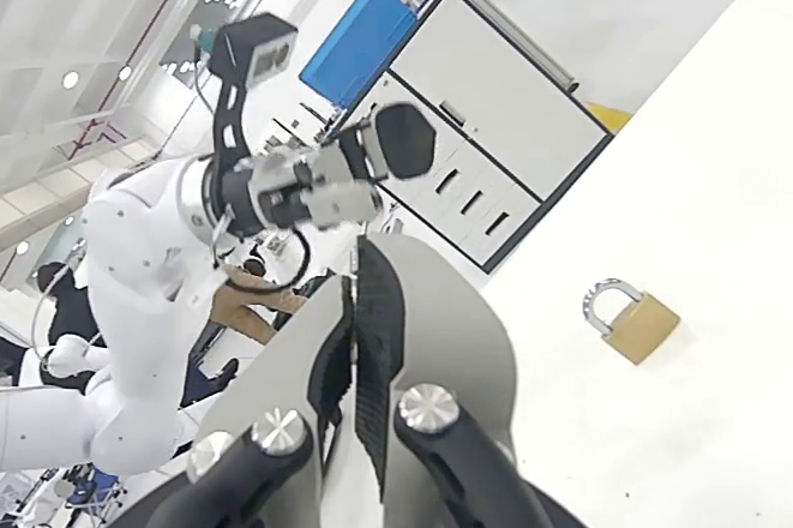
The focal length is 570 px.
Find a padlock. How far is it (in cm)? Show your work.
Pixel: (646, 322)
Opposite edges: (606, 341), (645, 292)
Span in the image = sqrt((645 - 606)**2 + (341 - 292)**2) = 63 px
True span ~ 4.2 cm
Depth = focal length * true span / span in the image = 570 * 4.2 / 63 = 38.0 cm
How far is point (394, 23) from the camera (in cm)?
229.6
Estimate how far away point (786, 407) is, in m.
0.285
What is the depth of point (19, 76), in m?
5.064
